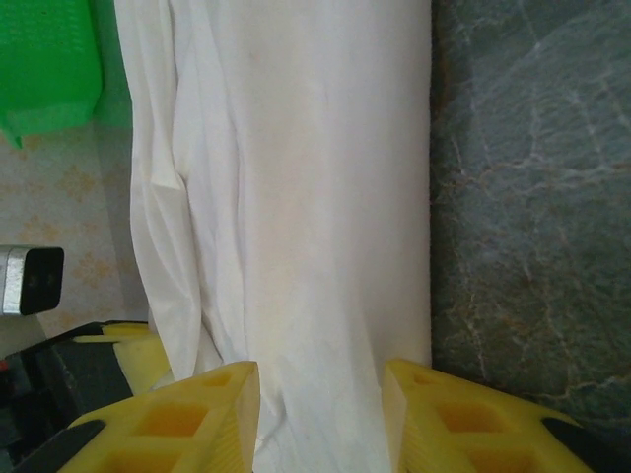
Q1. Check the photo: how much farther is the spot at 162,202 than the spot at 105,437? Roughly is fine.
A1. Around 0.14m

